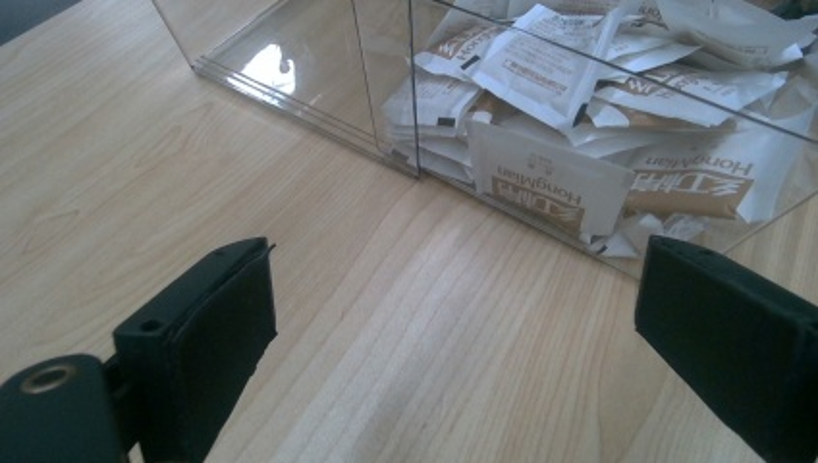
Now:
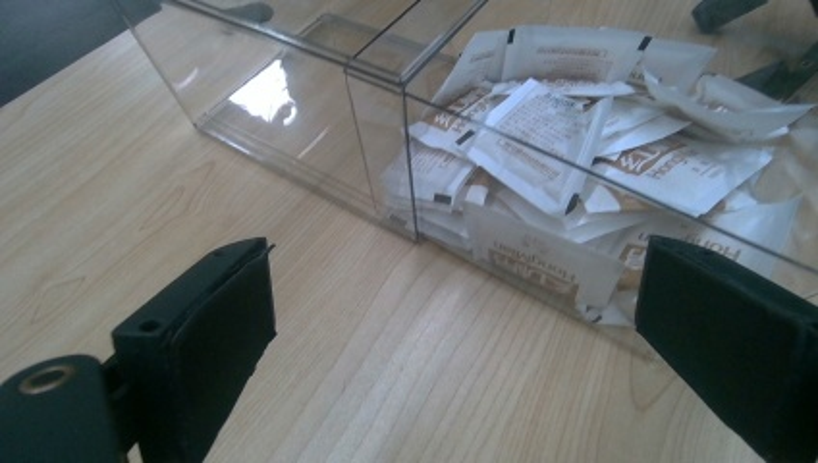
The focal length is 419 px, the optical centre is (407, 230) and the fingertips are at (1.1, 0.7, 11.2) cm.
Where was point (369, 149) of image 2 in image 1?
[373, 82]
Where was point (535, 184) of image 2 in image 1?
[542, 100]
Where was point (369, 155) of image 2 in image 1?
[373, 88]
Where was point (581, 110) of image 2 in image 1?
[591, 26]
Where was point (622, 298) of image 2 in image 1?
[628, 225]
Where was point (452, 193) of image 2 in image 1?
[456, 116]
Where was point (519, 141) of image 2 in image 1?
[526, 61]
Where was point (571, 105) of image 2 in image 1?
[580, 23]
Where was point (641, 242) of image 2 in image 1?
[648, 166]
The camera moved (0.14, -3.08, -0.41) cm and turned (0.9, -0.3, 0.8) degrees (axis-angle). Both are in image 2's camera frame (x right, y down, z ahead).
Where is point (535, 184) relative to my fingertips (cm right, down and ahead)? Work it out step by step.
Same point in image 1: (542, 100)
Lens distortion: small
Without the rotation = (542, 100) rotated by (-0.9, 0.3, -0.8) degrees = (542, 105)
Disparity in y = 105 - 184 = -79 px
Pixels from centre = 105 - 230 = -125 px
Depth = (focal length × move down - pixels from centre × move ahead) / disparity = (419 × (-3.08) - (-125) × (-0.41)) / (-79) = (-1290.52 - 51.25) / (-79) = -1341.77 / (-79) = 17.0 cm
Right of the camera = (x - centre x) × depth / focal length = (535 - 407) × 17.0 / 419 = 5.2 cm
Down from the camera = (y - centre y) × depth / focal length = (184 - 230) × 17.0 / 419 = -1.9 cm
From the fingertips = (right, down, depth) - fingertips = (5.2, -1.9, 17.0) - (1.1, 0.7, 11.2) = (4.1, -2.6, 5.8) cm
Is that point where the fingertips would close? no
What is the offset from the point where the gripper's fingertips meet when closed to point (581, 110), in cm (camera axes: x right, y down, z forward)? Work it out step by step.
Same point in image 1: (591, 26)
Lens distortion: small
Without the rotation = (591, 26) rotated by (-0.9, 0.3, -0.8) degrees = (589, 31)
Disparity in y = 31 - 110 = -79 px
Pixels from centre = 31 - 230 = -199 px
Depth = (focal length × move down - pixels from centre × move ahead) / disparity = (419 × (-3.08) - (-199) × (-0.41)) / (-79) = (-1290.52 - 81.59) / (-79) = -1372.11 / (-79) = 17.4 cm
Right of the camera = (x - centre x) × depth / focal length = (581 - 407) × 17.4 / 419 = 7.2 cm
Down from the camera = (y - centre y) × depth / focal length = (110 - 230) × 17.4 / 419 = -5.0 cm
From the fingertips = (right, down, depth) - fingertips = (7.2, -5.0, 17.4) - (1.1, 0.7, 11.2) = (6.1, -5.7, 6.2) cm
Is that point where the fingertips would close? no
